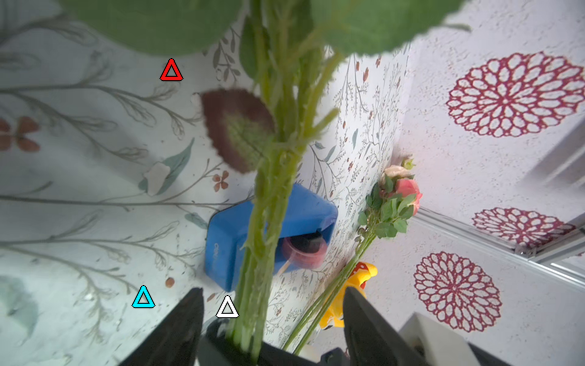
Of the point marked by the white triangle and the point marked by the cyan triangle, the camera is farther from the point marked by the white triangle.
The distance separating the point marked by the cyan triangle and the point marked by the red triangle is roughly 11.1 cm.
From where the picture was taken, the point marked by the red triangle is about 8.7 cm away.
